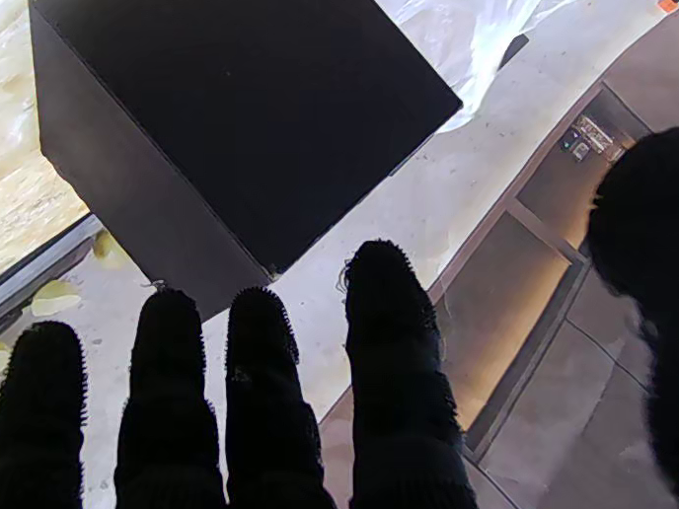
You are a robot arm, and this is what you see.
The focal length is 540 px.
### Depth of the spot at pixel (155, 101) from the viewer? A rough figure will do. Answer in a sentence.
From the lens, the spot at pixel (155, 101) is about 0.20 metres away.

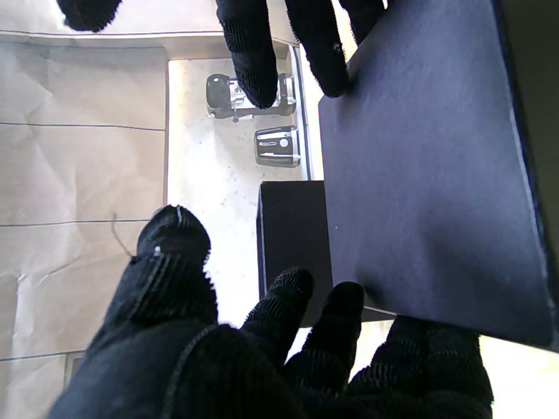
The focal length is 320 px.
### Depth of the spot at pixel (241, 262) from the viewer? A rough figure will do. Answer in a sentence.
From the lens, the spot at pixel (241, 262) is about 0.66 metres away.

